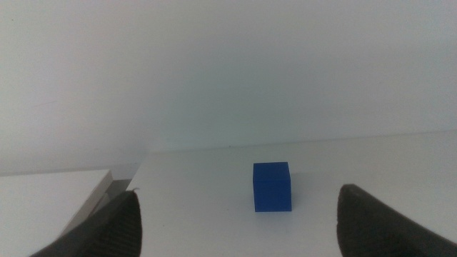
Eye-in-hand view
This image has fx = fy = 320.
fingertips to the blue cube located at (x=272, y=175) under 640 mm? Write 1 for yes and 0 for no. 1
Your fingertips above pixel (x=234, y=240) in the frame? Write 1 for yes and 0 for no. 1
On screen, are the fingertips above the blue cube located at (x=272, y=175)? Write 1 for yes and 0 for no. 0
